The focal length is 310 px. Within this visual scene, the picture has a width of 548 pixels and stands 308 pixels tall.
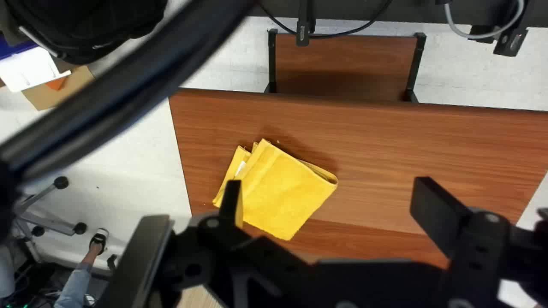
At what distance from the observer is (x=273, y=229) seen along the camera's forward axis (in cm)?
61.9

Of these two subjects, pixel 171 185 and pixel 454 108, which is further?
pixel 171 185

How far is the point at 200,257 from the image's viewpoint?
0.103m

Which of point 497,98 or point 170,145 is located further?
point 170,145

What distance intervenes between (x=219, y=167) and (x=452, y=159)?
0.393 m

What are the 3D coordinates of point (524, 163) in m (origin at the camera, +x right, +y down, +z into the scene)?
(0.366, 0.012, 0.462)

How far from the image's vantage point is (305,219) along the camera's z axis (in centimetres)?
58.6

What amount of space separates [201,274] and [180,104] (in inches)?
18.51

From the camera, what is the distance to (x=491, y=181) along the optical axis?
48.9 cm

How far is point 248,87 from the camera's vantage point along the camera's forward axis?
1.238m

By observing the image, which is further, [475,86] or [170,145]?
[170,145]

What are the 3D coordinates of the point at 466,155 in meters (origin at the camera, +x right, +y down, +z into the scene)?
(0.287, 0.001, 0.475)

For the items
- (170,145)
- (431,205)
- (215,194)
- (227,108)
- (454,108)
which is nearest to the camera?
(431,205)

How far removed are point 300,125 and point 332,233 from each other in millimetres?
245

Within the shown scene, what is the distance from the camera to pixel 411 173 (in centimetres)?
51.2

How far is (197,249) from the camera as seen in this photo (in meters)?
0.106

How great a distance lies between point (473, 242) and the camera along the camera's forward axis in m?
0.092

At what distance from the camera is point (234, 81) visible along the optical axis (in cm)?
123.9

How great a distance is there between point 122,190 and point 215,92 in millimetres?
1502

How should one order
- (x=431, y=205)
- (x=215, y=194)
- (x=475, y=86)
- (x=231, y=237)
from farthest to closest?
1. (x=475, y=86)
2. (x=215, y=194)
3. (x=431, y=205)
4. (x=231, y=237)

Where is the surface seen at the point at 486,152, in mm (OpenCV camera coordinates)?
(312, -4, 466)

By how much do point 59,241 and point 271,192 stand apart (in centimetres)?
231.0
